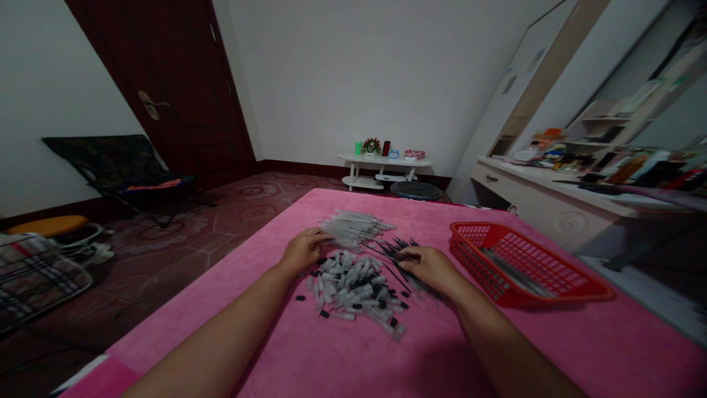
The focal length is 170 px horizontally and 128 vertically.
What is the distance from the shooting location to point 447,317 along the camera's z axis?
0.899 feet

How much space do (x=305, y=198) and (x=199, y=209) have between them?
5.251 feet

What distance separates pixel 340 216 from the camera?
0.504 m

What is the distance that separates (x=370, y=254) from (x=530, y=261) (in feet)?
1.106

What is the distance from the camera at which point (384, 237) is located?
0.464 m

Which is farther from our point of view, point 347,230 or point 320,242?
point 347,230

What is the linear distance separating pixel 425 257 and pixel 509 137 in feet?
4.937

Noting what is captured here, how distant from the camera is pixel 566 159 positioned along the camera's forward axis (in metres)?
0.980

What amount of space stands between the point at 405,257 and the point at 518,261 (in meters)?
0.274

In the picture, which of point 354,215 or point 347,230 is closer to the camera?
point 347,230

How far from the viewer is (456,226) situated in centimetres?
39.9

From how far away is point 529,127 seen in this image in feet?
3.637

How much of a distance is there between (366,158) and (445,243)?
1657mm

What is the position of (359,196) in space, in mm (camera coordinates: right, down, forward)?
(42, -7, 720)

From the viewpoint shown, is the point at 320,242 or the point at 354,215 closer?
the point at 320,242

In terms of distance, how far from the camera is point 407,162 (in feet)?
6.135

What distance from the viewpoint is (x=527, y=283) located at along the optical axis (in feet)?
1.063

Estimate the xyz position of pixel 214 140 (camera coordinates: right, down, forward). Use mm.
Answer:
(-1519, -853, 1903)

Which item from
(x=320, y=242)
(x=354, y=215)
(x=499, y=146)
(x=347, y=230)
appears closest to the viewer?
(x=320, y=242)

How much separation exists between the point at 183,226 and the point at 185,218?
146mm

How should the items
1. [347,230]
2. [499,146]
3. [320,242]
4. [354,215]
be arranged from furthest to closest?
[499,146], [354,215], [347,230], [320,242]

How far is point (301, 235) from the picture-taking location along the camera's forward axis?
34.9cm

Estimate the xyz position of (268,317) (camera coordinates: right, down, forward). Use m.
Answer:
(-0.122, 0.237, 0.254)
